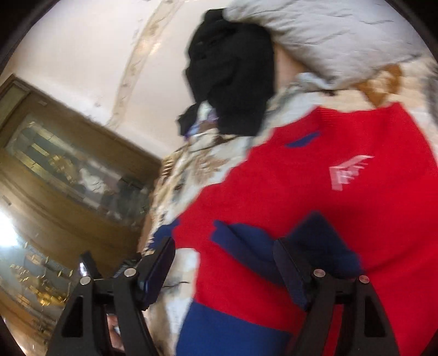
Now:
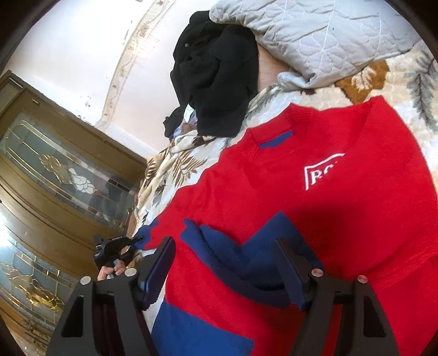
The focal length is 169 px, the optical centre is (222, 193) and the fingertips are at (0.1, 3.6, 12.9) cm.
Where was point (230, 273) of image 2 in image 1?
[266, 271]
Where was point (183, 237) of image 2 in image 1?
[212, 236]
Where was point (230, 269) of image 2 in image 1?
[268, 265]
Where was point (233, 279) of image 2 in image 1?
[269, 277]
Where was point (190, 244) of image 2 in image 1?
[219, 243]
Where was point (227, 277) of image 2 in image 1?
[263, 275]
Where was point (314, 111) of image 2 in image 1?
[340, 113]
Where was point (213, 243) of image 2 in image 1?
[247, 242]
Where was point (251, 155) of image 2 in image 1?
[279, 154]
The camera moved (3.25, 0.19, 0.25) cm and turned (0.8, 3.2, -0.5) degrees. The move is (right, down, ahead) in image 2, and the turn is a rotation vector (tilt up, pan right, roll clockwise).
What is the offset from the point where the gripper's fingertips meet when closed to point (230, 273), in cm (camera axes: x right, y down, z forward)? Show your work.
In image 1: (266, 271)
Lens distortion: too large to triangulate
Depth: about 17.1 cm
Right of the camera: about 1.0 cm
Down from the camera: about 8.8 cm
From the fingertips = (right, down, depth) - fingertips = (1.0, 8.8, 17.1) - (0.1, 3.6, 12.9) = (0.9, 5.2, 4.2) cm
Between the fingers? no
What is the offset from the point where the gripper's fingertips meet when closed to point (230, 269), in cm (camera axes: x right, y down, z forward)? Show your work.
In image 1: (268, 265)
Lens distortion: too large to triangulate
Depth: about 17.8 cm
Right of the camera: about 1.0 cm
Down from the camera: about 8.6 cm
From the fingertips = (right, down, depth) - fingertips = (1.0, 8.6, 17.8) - (0.1, 3.6, 12.9) = (0.9, 5.0, 4.9) cm
Between the fingers? no
